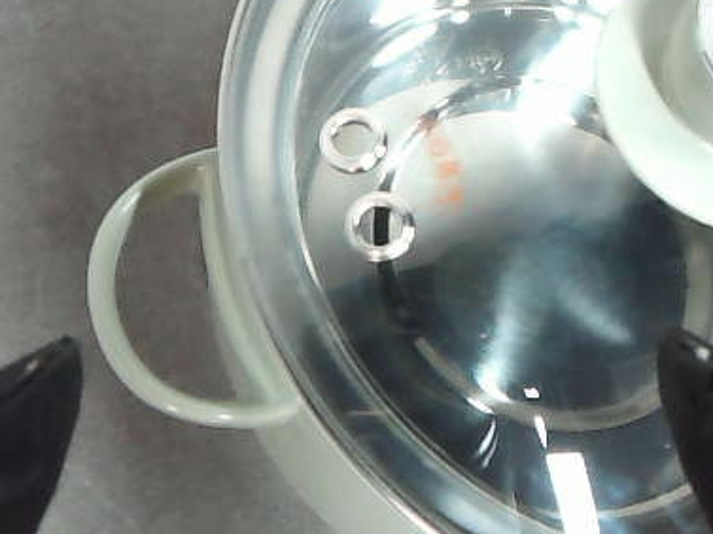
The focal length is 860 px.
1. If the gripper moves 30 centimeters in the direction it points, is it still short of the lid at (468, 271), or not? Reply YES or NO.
NO
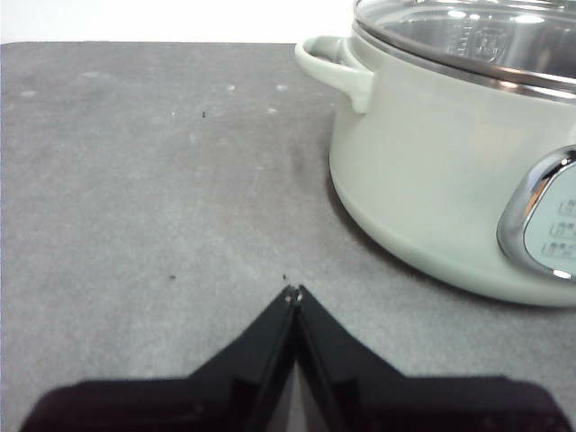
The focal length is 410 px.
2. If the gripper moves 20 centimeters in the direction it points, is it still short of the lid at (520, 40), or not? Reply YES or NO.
YES
